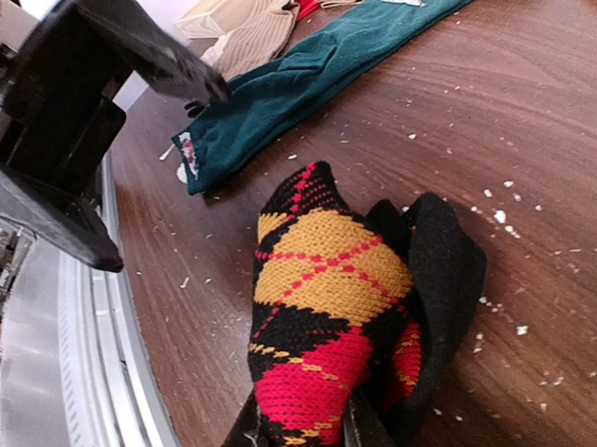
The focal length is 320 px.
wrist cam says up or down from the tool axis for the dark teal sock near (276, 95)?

up

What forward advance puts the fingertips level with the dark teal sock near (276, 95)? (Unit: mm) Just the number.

159

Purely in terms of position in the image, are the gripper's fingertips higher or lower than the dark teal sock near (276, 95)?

lower

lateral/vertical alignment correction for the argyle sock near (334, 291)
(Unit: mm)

6 to the right, 40 up

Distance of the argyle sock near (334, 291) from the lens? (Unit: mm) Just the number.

78

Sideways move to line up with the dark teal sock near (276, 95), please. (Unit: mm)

20 to the left

